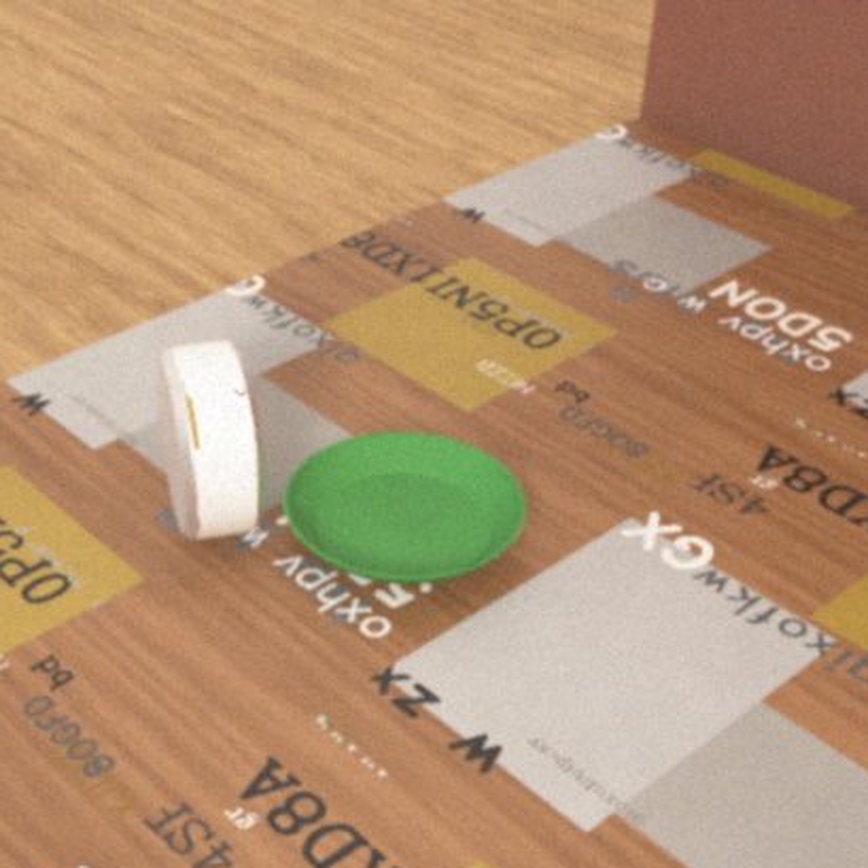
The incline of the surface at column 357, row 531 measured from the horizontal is 0°.
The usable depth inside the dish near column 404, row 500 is 1.4 cm.
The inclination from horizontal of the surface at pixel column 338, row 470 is 43°.
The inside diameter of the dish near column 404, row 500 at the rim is 10.4 cm.
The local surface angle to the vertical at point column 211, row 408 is 54°.
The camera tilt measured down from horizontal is 35°.
